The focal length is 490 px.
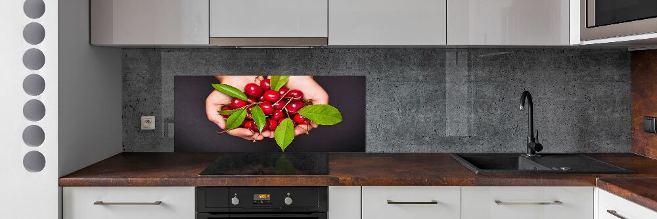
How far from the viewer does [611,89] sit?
2.42 m

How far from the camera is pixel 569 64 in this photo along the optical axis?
2414 mm

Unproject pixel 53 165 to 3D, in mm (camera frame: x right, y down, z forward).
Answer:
(-1022, 208, 1808)

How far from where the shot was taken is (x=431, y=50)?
2.43m

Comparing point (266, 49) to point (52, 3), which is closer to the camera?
point (52, 3)

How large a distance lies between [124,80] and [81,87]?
43 centimetres

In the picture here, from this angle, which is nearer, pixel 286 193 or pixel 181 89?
pixel 286 193

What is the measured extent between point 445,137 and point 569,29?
2.46 feet

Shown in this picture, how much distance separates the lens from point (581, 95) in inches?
95.3

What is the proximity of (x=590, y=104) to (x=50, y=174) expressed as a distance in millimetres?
2436

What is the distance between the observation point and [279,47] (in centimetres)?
212

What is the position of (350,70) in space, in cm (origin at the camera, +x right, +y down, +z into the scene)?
(11, -20, 243)

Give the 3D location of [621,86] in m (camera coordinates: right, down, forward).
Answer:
(1.46, -0.11, 2.42)

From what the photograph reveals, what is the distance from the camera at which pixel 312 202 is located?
5.92ft

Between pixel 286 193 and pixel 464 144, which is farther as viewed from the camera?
pixel 464 144

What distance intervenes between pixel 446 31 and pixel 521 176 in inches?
26.7

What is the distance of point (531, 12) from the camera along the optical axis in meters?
2.08

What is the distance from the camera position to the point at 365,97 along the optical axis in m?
2.43

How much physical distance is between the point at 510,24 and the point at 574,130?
0.74m

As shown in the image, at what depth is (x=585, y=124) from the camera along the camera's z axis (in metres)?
2.43

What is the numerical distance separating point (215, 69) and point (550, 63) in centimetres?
167
